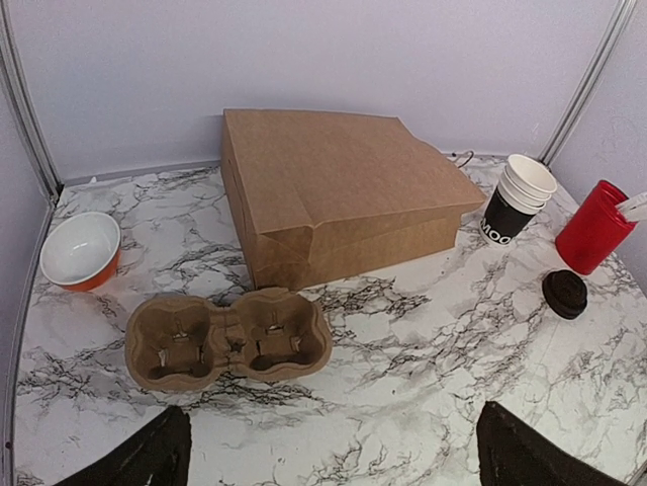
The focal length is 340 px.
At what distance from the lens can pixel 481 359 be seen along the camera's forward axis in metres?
0.395

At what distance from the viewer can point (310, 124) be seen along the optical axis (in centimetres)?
48.4

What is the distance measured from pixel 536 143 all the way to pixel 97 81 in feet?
3.283

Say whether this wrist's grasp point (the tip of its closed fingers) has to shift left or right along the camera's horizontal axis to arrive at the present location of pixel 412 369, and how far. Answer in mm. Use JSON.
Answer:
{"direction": "right", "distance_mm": 97}

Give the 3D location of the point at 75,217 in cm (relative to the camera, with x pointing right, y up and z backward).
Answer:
(-34.4, 4.4, -37.2)

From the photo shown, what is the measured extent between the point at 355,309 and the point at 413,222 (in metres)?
0.132

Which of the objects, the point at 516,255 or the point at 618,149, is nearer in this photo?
the point at 516,255

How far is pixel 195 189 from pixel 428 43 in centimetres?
46.9

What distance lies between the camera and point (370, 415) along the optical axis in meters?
0.336

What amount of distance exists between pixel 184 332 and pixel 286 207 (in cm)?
18.1

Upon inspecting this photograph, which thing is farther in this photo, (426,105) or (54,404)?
(426,105)

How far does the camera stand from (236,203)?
1.396 feet

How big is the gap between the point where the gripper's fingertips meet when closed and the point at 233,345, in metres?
0.254

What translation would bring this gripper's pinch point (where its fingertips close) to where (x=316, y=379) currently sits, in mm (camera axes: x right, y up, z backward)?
(-15, -88, -262)

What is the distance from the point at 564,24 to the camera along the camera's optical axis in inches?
19.98

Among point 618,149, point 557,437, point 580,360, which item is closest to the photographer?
point 557,437

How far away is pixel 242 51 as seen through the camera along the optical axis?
1.462 feet

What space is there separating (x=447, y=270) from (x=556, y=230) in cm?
33.0

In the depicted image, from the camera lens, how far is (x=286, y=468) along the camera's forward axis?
0.944 ft

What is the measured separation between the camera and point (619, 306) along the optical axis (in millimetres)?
496

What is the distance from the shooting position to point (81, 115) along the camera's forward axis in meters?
0.427

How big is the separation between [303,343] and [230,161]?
0.815 ft

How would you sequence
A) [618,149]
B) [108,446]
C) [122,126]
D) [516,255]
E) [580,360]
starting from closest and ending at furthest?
[108,446]
[580,360]
[122,126]
[516,255]
[618,149]

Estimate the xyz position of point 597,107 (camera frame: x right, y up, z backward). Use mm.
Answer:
(694, 366, -642)

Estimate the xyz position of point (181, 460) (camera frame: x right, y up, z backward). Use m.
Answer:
(-0.045, -0.064, -0.084)

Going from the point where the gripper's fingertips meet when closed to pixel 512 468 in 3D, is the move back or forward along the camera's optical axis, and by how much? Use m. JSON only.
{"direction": "back", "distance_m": 0.022}
